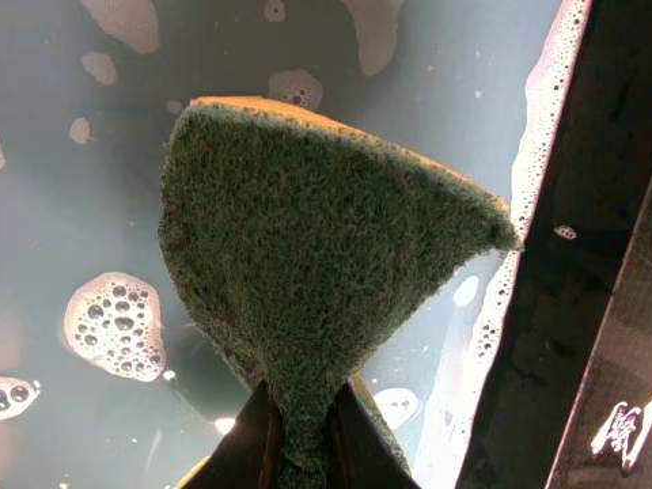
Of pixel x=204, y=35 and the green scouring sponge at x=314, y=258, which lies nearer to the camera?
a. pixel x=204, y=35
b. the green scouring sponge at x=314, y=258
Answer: b
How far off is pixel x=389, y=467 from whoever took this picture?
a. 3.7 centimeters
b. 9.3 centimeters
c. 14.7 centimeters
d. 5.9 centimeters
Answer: d
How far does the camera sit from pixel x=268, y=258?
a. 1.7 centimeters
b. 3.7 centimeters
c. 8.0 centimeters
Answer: c
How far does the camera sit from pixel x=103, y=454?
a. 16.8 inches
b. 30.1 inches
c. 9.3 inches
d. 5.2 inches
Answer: d
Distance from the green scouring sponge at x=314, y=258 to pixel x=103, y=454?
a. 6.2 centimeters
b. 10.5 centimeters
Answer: b
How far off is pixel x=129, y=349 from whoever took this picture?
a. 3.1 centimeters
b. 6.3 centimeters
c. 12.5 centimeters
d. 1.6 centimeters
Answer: c
